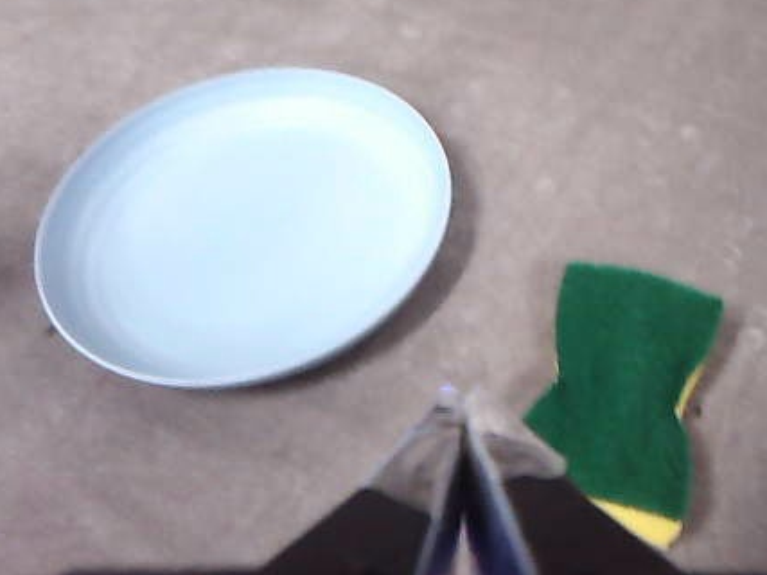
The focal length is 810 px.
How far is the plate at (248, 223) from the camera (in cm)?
37.7
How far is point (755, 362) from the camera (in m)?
0.35
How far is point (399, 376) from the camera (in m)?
0.36
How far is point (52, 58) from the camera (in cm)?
51.3
